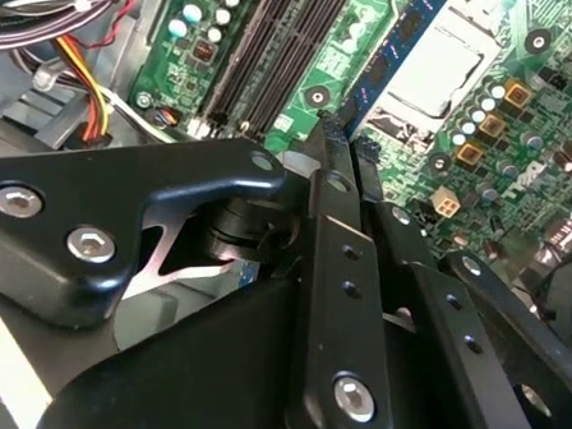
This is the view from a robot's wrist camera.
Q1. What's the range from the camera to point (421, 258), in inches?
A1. about 4.4 inches

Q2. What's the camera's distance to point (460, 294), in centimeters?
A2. about 9.6 centimeters

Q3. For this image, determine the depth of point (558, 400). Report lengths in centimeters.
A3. about 9.2 centimeters

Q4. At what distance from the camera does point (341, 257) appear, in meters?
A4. about 0.091 meters

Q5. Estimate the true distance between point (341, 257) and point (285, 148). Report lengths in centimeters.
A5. about 17.5 centimeters

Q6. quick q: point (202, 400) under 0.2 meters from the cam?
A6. yes

